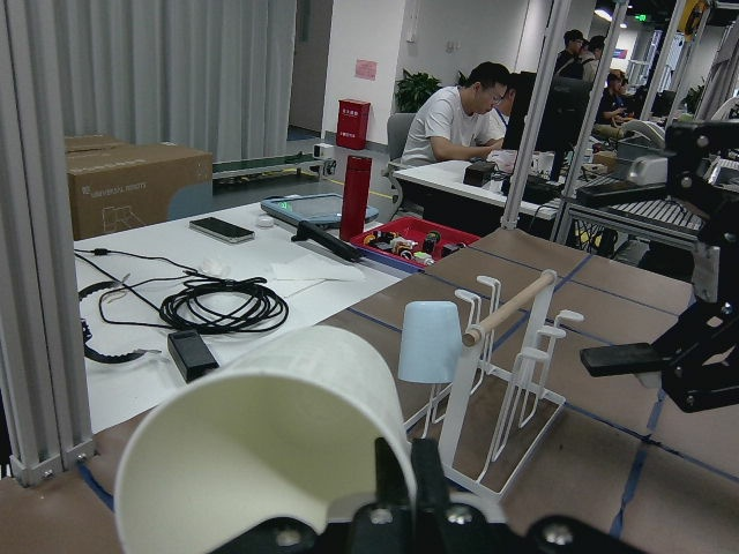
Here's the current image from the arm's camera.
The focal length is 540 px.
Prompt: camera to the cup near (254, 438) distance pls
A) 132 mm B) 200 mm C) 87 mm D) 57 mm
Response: B) 200 mm

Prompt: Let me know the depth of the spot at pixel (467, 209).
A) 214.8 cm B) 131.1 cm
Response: A) 214.8 cm

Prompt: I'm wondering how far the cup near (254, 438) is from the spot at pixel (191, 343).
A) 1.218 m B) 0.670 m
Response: B) 0.670 m

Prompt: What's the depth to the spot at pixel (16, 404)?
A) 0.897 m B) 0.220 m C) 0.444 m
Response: C) 0.444 m

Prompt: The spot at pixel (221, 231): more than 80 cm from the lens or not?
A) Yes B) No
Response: A) Yes

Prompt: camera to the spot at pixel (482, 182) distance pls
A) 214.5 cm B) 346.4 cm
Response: A) 214.5 cm

